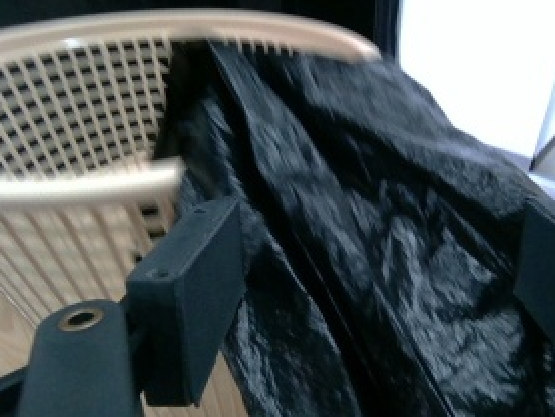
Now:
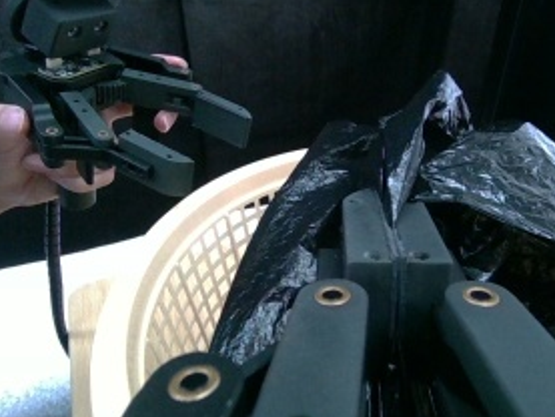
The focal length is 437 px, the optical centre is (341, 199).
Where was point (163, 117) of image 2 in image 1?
out of view
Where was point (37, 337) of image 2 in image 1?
out of view
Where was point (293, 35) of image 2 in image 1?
[65, 0]
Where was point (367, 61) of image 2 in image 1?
hidden
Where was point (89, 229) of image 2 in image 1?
out of view
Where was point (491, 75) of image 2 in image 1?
hidden
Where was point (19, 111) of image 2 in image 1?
out of view
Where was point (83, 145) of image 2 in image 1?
out of view
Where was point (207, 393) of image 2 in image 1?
on the gripper
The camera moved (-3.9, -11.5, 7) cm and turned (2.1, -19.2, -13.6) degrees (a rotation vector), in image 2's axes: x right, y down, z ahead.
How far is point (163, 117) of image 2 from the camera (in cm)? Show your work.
Same point in image 1: out of view, so can't triangulate
Depth ≈ 30.6 cm
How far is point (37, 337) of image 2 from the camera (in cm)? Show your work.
Same point in image 1: out of view, so can't triangulate
Depth ≈ 103.3 cm
